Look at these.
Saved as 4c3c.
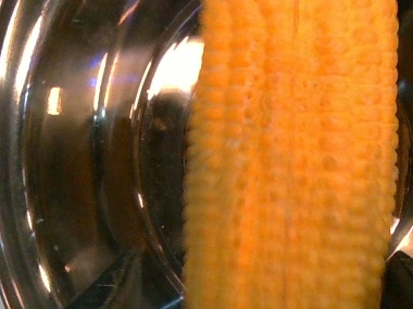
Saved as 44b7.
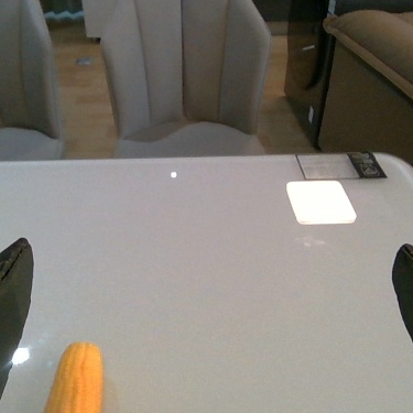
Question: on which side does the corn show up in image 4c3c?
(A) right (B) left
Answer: A

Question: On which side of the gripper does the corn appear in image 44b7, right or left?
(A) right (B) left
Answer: B

